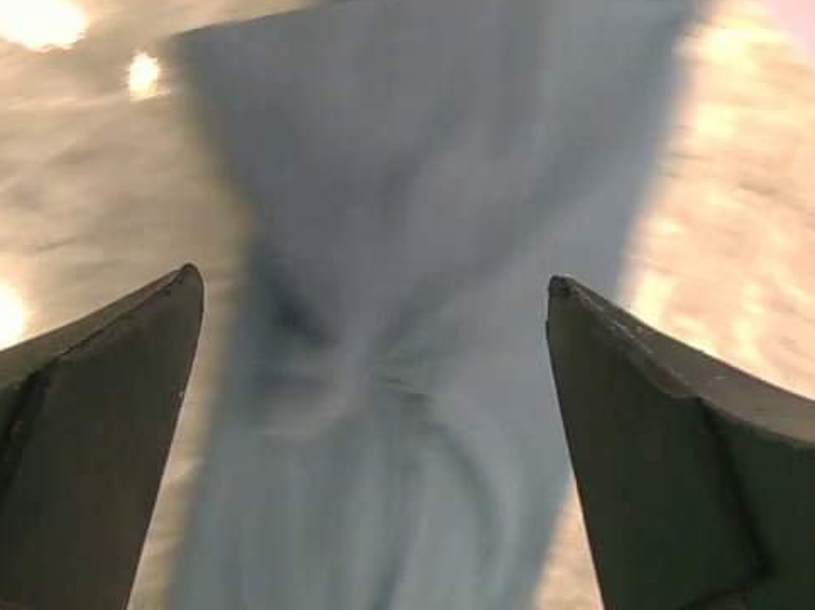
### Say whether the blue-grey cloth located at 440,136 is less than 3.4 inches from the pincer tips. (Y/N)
N

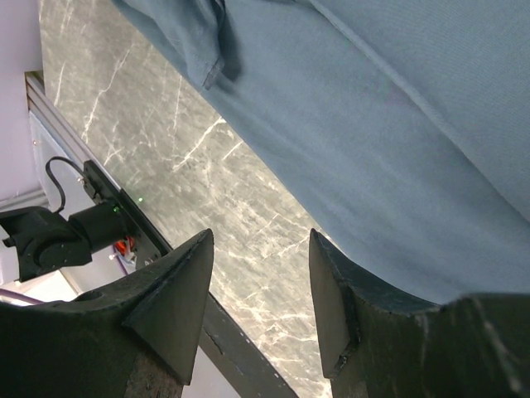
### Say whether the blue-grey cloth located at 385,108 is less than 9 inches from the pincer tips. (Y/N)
Y

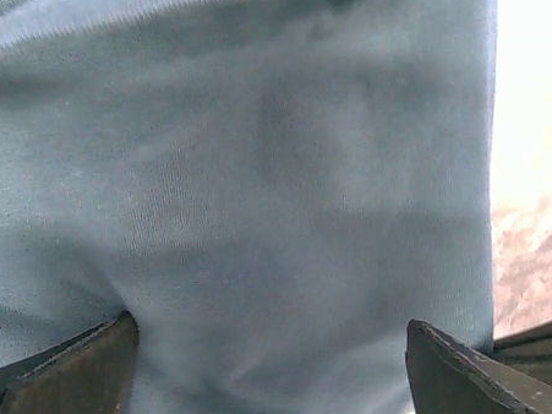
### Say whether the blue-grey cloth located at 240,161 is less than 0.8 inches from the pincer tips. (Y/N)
N

